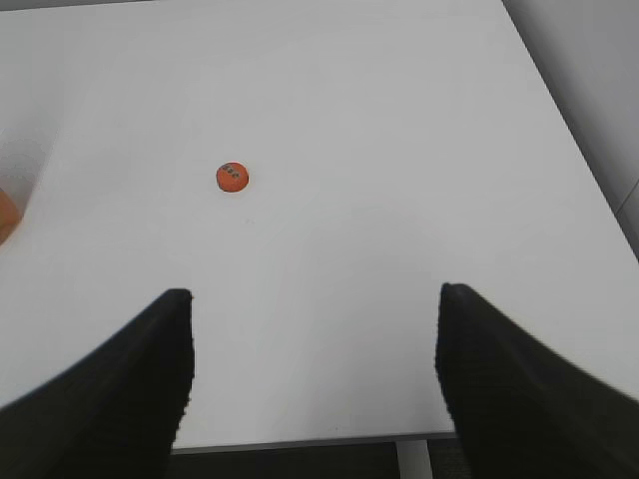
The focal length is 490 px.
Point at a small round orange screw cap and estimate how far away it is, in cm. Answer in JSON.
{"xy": [232, 174], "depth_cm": 46.5}
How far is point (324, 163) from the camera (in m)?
0.484
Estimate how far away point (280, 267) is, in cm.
41.4
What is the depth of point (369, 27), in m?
0.622
